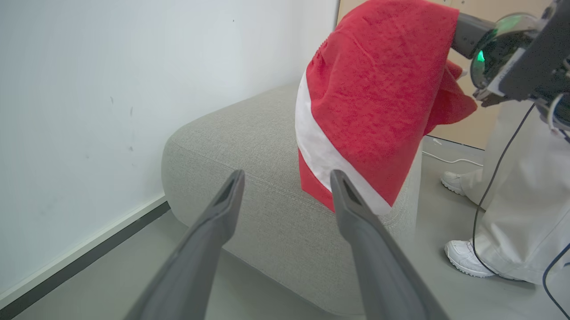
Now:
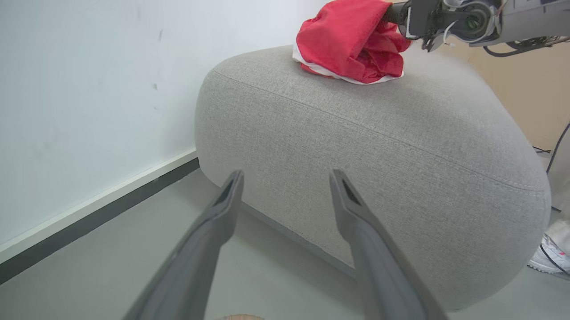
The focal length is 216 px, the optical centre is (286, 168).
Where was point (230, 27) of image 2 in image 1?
[189, 92]
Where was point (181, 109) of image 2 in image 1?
[153, 162]
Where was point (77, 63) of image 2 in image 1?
[66, 147]
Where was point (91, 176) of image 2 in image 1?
[83, 225]
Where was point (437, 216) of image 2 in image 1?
[316, 245]
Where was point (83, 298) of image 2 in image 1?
out of view
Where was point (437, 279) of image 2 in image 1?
[331, 290]
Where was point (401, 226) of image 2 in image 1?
[298, 252]
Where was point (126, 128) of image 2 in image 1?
[108, 185]
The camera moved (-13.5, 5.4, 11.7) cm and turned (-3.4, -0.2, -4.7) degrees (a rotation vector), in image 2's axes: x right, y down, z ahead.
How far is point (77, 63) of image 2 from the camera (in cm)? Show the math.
In image 1: (66, 147)
Lens distortion: too large to triangulate
Depth ≈ 31.1 cm
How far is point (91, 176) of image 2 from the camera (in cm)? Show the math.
In image 1: (83, 225)
Lens distortion: too large to triangulate
Depth ≈ 39.6 cm
